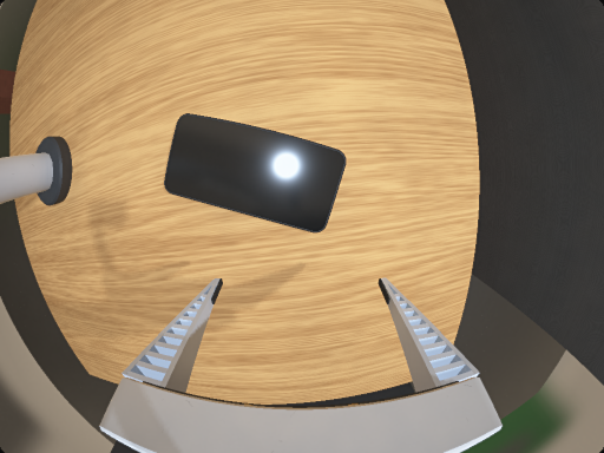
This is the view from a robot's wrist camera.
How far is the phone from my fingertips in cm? 9.7
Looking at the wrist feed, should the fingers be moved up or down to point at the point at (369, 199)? up
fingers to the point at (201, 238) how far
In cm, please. 11.3
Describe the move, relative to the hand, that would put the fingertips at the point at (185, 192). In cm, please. 10.1 to the left, 4.6 up, 6.1 forward
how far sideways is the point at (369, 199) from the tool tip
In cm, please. 6.2 to the right
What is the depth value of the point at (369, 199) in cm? 20.2
